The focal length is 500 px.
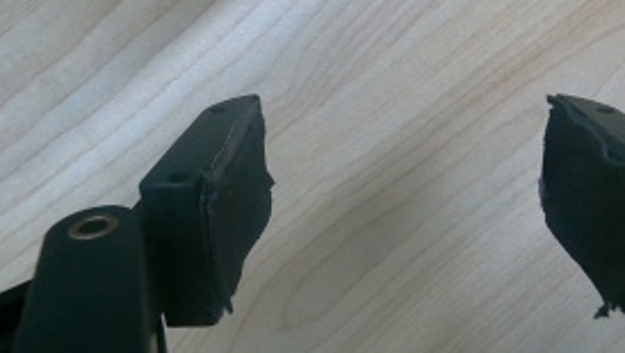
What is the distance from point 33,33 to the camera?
0.170m

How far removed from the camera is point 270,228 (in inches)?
6.18

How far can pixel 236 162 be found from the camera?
0.298 ft

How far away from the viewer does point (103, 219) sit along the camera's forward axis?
0.262 feet

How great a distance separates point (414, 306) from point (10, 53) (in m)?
0.153

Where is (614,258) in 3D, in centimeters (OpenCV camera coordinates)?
(5.1, 1.4, 7.9)

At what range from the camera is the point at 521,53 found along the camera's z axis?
0.151 meters

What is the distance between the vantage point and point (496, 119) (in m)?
0.151

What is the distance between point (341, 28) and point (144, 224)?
4.01 inches

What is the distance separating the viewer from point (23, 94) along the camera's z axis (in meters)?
0.169

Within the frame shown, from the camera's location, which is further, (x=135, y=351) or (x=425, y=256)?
(x=425, y=256)

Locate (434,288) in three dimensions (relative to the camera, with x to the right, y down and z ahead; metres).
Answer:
(0.038, 0.034, 0.150)

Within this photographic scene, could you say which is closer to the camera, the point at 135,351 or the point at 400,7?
the point at 135,351

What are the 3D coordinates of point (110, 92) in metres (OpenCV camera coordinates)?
(-0.064, -0.027, 0.166)

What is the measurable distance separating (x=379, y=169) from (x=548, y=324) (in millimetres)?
70

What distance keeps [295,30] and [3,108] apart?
0.097m

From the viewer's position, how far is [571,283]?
5.71 inches

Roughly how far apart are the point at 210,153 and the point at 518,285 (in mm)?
107

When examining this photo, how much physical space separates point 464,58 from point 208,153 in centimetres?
10.0

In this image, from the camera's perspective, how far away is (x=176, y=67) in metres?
0.164
